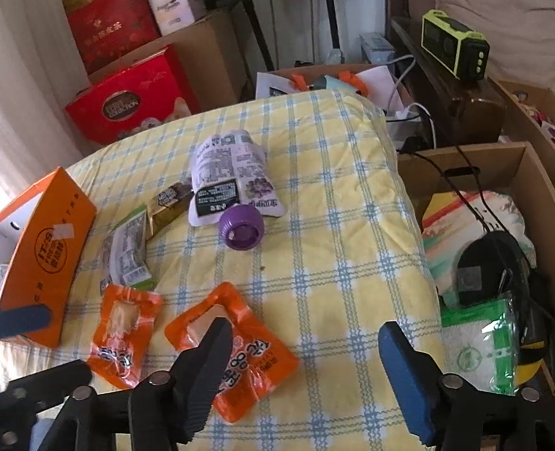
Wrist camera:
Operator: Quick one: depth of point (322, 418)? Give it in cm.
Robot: 12.7
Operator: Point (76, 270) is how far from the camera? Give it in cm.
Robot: 24.4
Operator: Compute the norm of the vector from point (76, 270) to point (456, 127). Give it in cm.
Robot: 52.1
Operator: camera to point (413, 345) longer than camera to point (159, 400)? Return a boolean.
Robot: true
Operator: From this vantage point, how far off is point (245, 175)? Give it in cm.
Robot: 22.5
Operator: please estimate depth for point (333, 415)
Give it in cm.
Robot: 12.7
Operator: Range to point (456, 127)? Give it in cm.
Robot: 34.2
